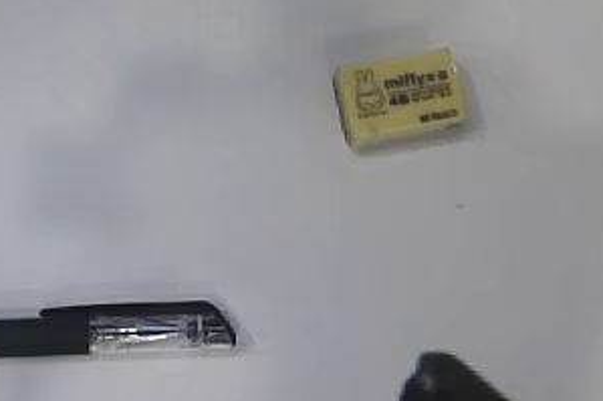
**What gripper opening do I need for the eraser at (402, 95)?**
24 mm

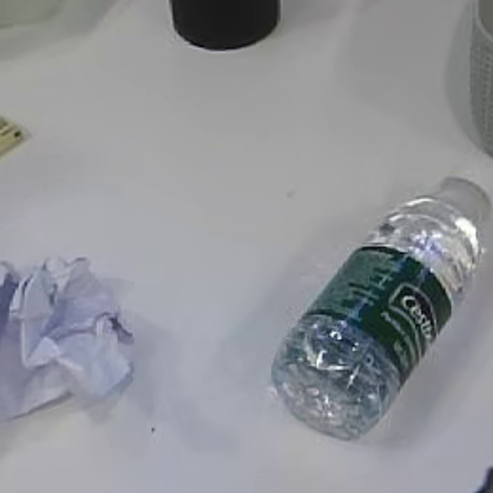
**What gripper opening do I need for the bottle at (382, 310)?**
59 mm

